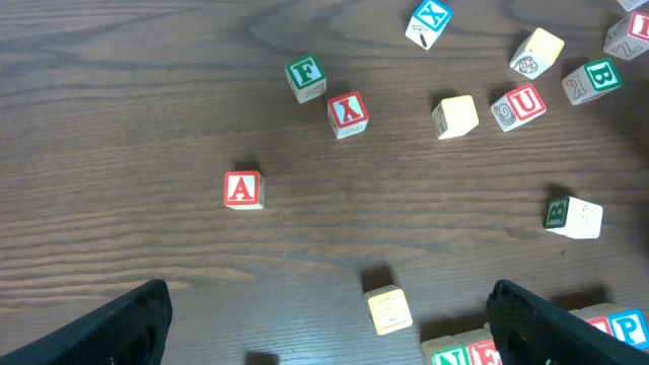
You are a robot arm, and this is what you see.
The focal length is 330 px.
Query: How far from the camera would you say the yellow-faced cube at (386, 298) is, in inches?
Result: 10.7 in
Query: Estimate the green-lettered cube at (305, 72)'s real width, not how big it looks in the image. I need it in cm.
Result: 3.5 cm
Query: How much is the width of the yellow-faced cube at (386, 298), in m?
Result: 0.030 m
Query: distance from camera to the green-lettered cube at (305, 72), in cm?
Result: 31.1 cm
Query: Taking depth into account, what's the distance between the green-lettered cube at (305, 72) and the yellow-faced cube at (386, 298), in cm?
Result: 21.6 cm
